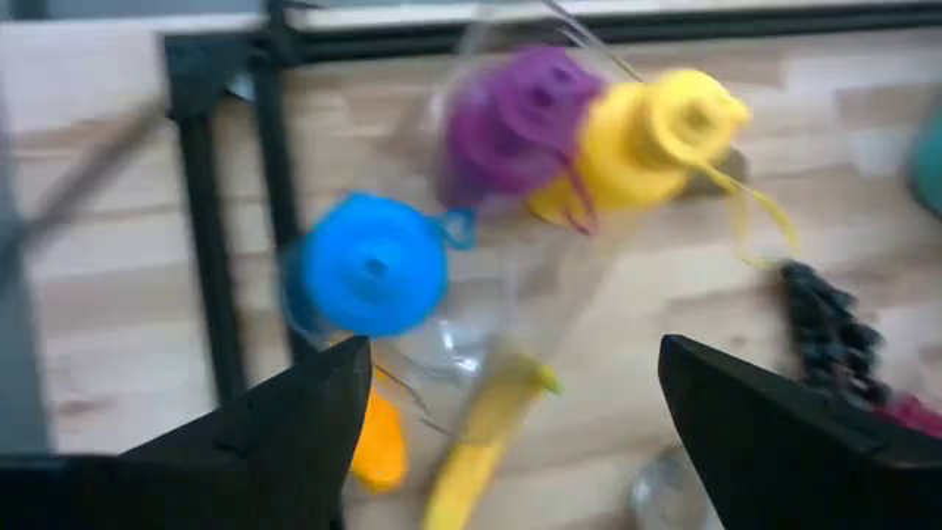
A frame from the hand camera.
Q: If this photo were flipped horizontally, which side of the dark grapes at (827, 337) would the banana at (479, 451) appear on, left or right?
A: Right
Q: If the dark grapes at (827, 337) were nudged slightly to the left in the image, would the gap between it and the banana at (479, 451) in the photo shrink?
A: Yes
